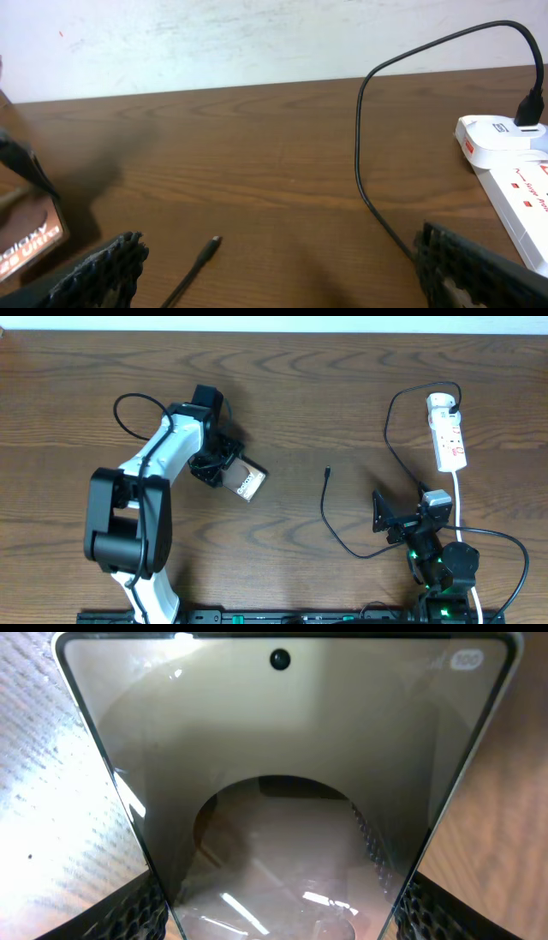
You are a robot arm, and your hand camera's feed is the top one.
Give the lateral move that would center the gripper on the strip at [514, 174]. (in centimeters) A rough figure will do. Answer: Close to 23 cm to the right.
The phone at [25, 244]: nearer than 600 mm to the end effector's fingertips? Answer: Yes
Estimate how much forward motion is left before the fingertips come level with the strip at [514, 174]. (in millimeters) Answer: 155 mm ahead.
